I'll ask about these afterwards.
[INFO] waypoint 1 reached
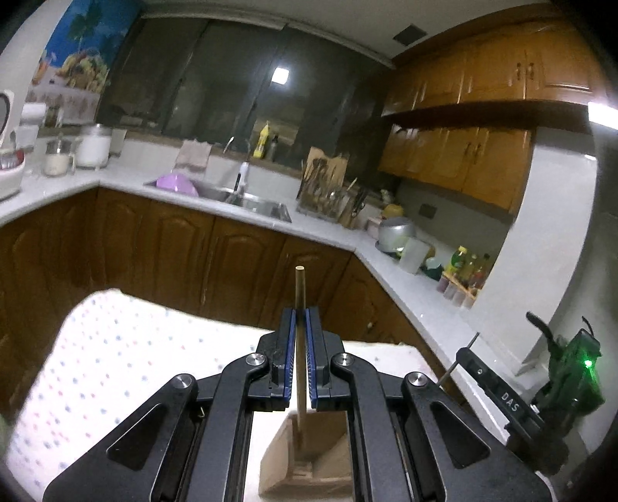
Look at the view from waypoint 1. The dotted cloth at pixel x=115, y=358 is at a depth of 0.27 meters.
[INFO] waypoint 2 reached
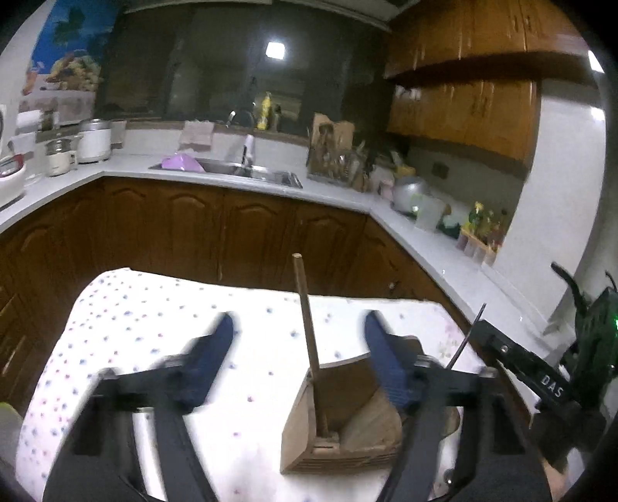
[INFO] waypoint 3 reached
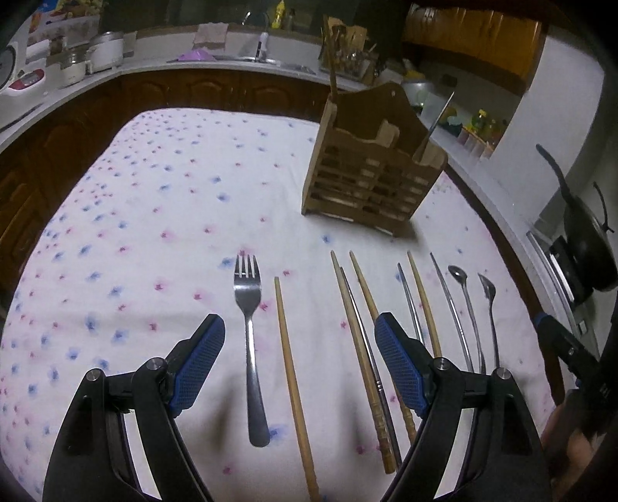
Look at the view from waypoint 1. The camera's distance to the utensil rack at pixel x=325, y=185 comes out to 1.46 meters.
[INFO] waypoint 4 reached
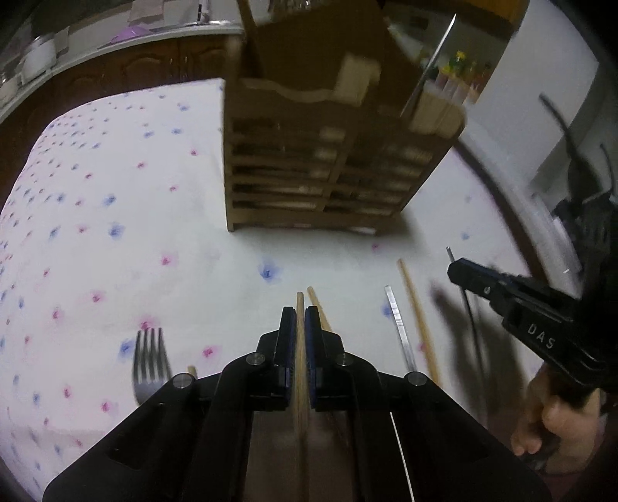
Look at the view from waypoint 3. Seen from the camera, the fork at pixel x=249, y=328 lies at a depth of 0.19 meters.
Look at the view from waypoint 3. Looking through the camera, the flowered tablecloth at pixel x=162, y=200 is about 0.25 meters away.
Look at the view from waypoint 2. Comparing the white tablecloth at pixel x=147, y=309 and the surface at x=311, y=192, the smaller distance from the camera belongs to the white tablecloth at pixel x=147, y=309.
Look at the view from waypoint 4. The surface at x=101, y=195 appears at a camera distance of 0.17 meters.
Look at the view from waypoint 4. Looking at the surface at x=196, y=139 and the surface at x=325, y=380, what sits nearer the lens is the surface at x=325, y=380.
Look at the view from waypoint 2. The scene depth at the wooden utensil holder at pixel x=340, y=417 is 0.20 meters.
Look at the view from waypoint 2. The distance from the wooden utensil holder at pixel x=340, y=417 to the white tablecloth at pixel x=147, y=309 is 0.34 meters.
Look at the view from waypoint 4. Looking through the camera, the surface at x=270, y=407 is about 0.07 meters away.
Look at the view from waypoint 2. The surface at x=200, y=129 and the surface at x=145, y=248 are 0.84 meters apart.
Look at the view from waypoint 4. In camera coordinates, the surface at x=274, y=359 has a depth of 0.08 meters.
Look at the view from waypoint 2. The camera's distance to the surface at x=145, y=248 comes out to 1.13 meters.
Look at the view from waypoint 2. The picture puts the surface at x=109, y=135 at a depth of 1.01 meters.
